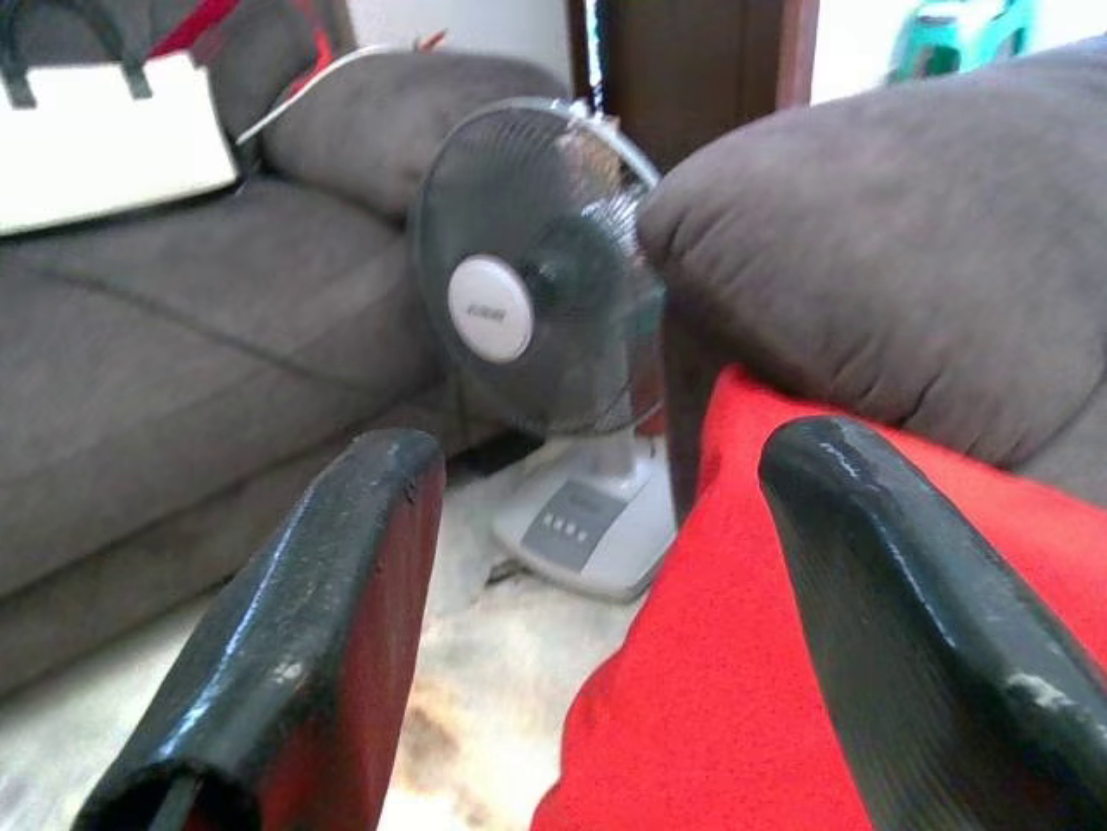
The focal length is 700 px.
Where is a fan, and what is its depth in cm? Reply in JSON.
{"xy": [543, 293], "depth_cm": 64.7}
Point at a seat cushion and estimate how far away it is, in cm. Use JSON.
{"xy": [185, 347], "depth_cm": 70.6}
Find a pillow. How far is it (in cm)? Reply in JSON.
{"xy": [889, 250], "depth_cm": 37.2}
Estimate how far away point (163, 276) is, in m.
0.735
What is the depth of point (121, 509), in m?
0.711
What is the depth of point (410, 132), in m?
0.798
